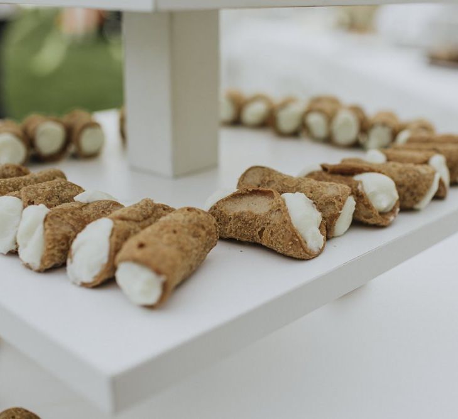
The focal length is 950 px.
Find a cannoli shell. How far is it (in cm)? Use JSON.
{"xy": [261, 222], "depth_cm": 57.6}
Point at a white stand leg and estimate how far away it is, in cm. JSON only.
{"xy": [171, 90], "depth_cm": 72.8}
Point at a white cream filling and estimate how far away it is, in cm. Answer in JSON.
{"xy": [90, 252], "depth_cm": 52.9}
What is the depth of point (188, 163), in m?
0.761
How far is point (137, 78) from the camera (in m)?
0.750
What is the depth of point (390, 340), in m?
0.715
